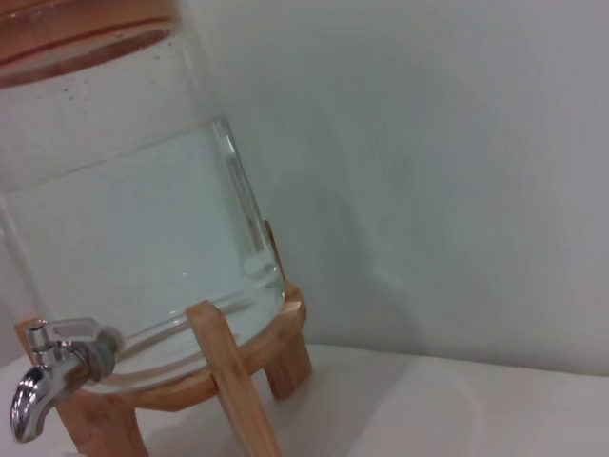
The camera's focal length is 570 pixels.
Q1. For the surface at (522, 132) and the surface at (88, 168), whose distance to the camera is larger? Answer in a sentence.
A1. Depth comparison of the surface at (522, 132) and the surface at (88, 168): the farther is the surface at (522, 132).

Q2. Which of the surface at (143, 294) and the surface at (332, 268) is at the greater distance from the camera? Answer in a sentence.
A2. Looking at the surface at (143, 294) and the surface at (332, 268), the one further back is the surface at (332, 268).

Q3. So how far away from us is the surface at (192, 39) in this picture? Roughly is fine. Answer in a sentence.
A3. Along the camera's viewing axis, the surface at (192, 39) is 347 millimeters out.

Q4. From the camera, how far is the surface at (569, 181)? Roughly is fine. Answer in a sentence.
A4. Seen from the camera, the surface at (569, 181) lies at a depth of 368 millimeters.

